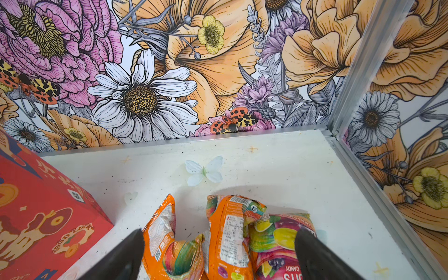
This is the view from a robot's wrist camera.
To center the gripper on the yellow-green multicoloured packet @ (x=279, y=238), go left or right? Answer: right
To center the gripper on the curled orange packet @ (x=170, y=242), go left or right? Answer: left
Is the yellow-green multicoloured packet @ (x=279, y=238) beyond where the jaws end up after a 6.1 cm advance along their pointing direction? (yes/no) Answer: yes
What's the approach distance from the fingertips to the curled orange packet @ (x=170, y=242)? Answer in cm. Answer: 8.2
